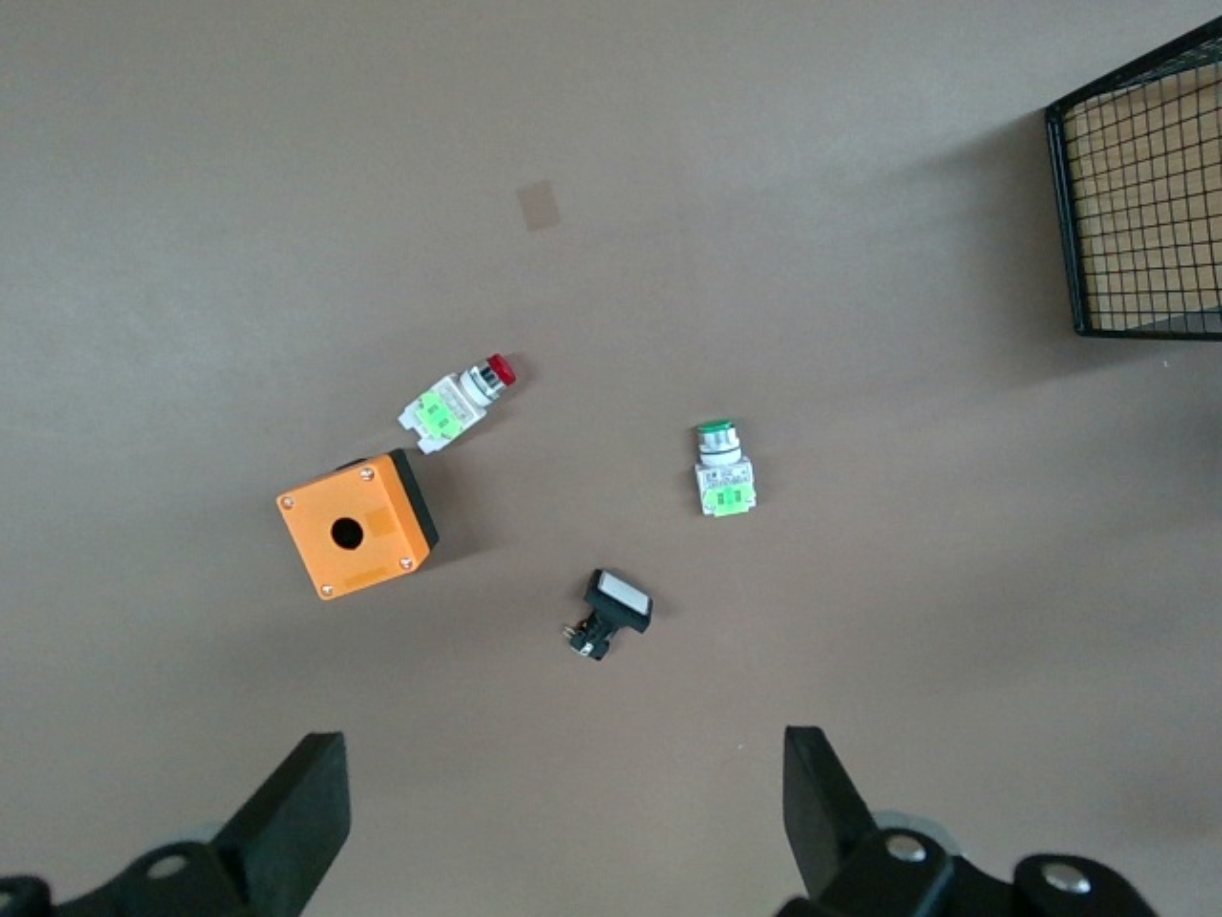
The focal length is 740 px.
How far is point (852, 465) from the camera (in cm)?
53.5
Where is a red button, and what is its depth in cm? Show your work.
Location: (457, 398)
Endpoints: (414, 435), (508, 363)
Span in the image = √((508 - 414)² + (435 - 363)²) = 118 px
Real span ≈ 8.2 cm
Depth = focal length × real span / span in the image = 740 × 8.2 / 118 = 51.4 cm
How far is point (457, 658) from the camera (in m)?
0.567
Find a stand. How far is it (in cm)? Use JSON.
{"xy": [1146, 213], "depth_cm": 47.1}
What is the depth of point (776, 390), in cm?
52.4
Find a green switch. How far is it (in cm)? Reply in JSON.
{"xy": [724, 470], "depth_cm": 51.0}
